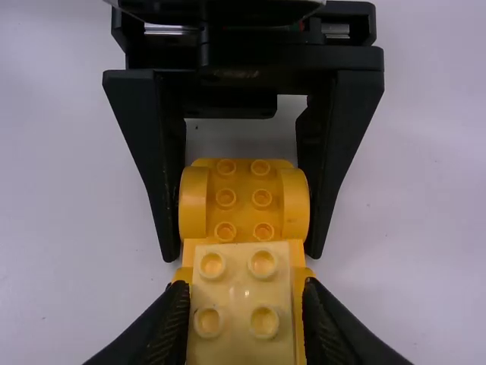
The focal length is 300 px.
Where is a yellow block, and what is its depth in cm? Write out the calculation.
Position in the image: (241, 313)
Endpoints: (190, 303), (291, 303)
Size in the image = 291 - 190 = 101 px
Actual size ≈ 3.0 cm
Distance from the camera = focal length × actual size / size in the image = 300 × 3.0 / 101 = 8.9 cm
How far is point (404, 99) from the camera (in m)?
0.202
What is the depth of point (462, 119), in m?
0.195
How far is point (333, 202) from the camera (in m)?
0.126
